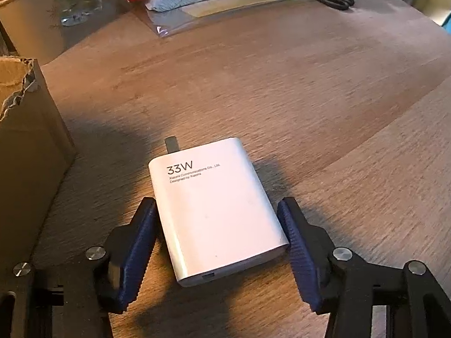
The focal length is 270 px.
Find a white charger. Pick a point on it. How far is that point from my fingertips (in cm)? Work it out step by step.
Where the fingertips would meet: at (219, 204), depth ≈ 12.9 cm
White charger: at (220, 224), depth ≈ 9.8 cm
Ahead = object depth − fingertip depth = 9.8 − 12.9 = -3.1 cm
Right of the fingertips ≈ 0.0 cm
Down from the fingertips ≈ -0.1 cm
Distance = √(ahead² + right² + down²) = √((-3.1)² + 0.0² + (-0.1)²) = 3.1 cm
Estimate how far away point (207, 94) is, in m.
0.184
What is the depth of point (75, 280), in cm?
6.3
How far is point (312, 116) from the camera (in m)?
0.171
